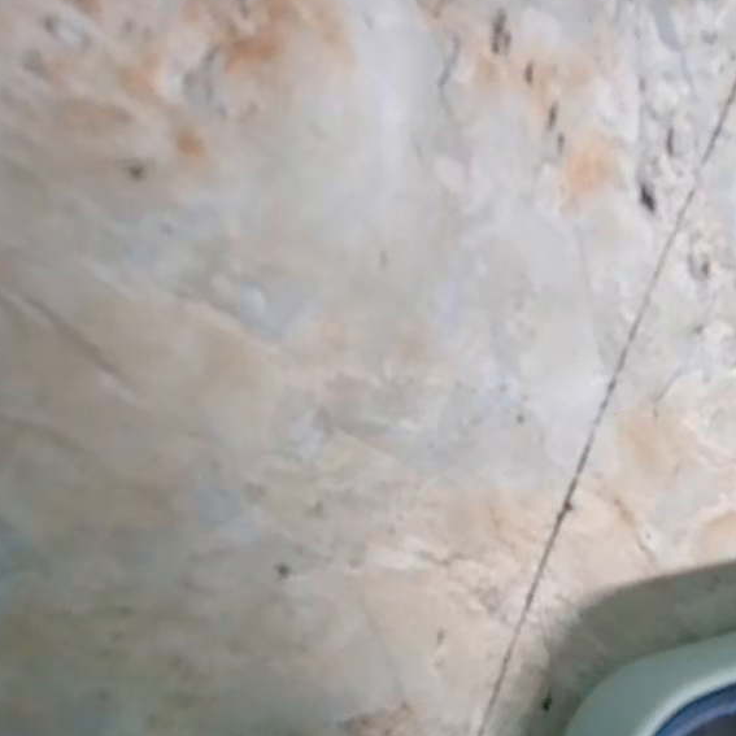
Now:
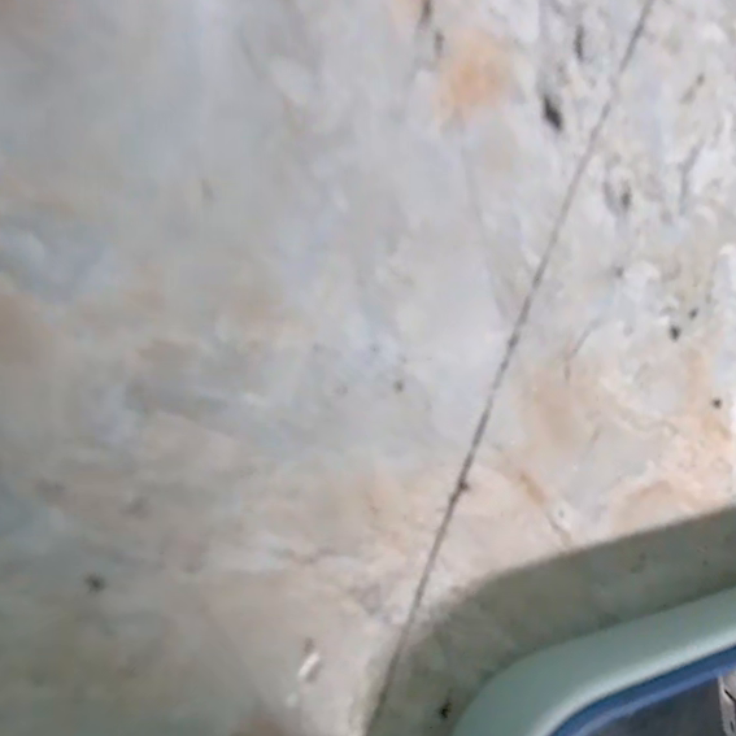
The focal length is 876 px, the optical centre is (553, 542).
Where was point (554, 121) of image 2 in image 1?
[649, 204]
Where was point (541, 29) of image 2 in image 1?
[640, 130]
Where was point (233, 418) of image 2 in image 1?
[392, 440]
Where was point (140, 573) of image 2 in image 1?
[316, 564]
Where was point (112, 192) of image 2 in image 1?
[315, 258]
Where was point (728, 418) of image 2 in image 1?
out of view
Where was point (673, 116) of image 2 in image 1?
out of view
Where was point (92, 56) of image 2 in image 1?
[308, 155]
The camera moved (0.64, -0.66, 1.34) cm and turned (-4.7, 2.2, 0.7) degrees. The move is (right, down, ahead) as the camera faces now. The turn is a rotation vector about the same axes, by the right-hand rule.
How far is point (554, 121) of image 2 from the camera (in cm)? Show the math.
Match in image 1: (649, 204)
Lens distortion: small, but non-square pixels can throw off triangulation
Estimated depth ≈ 8.1 cm
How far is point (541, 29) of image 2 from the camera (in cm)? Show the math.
Match in image 1: (640, 130)
Lens distortion: small, but non-square pixels can throw off triangulation
Estimated depth ≈ 7.8 cm
